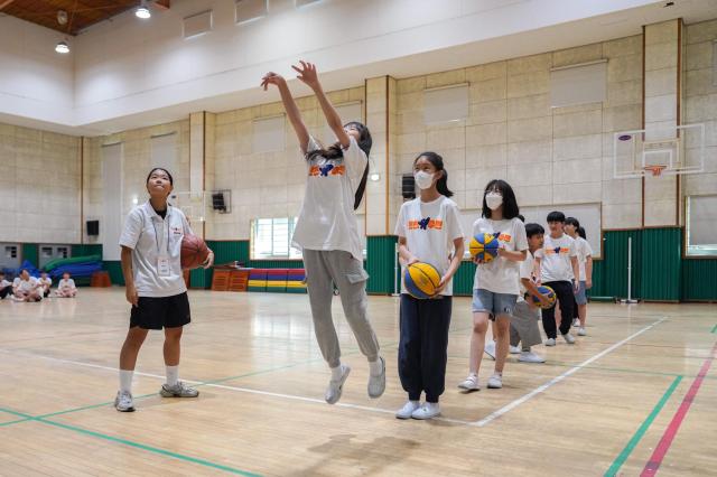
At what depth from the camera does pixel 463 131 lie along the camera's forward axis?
624 inches

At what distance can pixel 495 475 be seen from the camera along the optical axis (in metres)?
2.48

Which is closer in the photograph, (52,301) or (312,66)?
(312,66)

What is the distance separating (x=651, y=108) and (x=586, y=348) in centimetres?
896

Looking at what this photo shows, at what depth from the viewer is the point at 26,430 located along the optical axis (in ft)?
10.4

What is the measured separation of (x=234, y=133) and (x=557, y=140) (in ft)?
35.9

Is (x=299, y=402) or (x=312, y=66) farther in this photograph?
(x=299, y=402)

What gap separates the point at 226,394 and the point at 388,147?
12.9m

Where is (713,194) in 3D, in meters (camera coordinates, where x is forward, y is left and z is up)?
(12.91, -7.99, 1.00)

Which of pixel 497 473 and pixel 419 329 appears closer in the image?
pixel 497 473

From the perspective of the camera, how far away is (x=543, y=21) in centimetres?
1304

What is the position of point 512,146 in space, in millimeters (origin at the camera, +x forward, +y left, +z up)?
(15141, -4069, 2441)

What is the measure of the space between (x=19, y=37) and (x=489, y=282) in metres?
22.2

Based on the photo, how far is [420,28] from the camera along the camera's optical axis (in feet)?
48.1

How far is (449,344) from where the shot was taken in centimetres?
659

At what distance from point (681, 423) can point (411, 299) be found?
1.70m

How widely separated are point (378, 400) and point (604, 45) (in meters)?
13.1

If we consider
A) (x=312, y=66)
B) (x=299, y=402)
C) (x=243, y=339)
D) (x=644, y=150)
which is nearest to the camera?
(x=312, y=66)

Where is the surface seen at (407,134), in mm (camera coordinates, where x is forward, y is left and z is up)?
(16688, -1419, 3017)

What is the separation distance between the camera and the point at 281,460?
2691 millimetres

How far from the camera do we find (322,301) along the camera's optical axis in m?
3.17

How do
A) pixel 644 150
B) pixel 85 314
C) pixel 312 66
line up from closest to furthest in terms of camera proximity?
pixel 312 66 → pixel 85 314 → pixel 644 150

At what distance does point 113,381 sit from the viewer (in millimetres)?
4551
